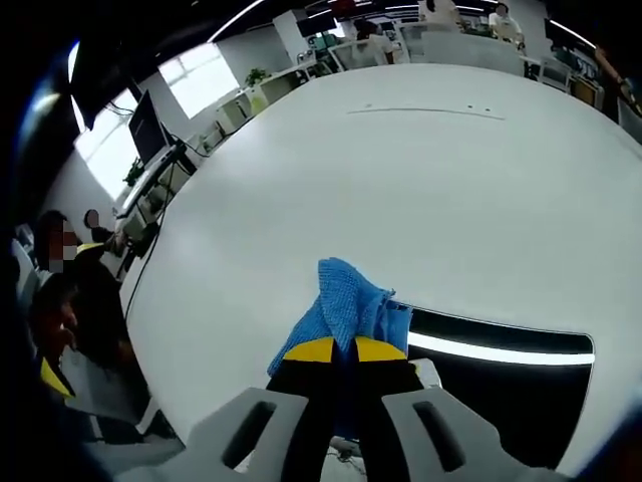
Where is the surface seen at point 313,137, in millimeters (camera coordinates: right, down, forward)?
(-32, -197, 353)

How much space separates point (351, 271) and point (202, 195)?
419 mm

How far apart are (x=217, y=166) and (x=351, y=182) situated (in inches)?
16.80

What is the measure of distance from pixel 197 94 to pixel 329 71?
2813 millimetres

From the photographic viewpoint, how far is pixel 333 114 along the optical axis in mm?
398

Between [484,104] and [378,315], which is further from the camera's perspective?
[484,104]

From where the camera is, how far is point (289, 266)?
195 mm

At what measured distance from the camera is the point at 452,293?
0.13 m

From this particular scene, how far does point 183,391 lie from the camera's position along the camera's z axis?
14.5cm

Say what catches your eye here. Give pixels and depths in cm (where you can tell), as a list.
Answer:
- blue cloth [346,306]: 10.9 cm
- mirror [502,377]
- person [60,302]

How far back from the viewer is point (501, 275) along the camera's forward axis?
12.1 centimetres

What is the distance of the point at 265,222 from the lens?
9.70 inches

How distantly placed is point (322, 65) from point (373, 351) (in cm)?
425.9

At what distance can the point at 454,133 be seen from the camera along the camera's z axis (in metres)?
0.24

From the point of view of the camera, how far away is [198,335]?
182mm

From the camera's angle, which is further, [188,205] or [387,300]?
[188,205]

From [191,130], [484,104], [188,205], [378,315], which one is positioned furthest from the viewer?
[191,130]

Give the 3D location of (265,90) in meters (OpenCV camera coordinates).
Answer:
(-1.119, -2.608, 2.772)
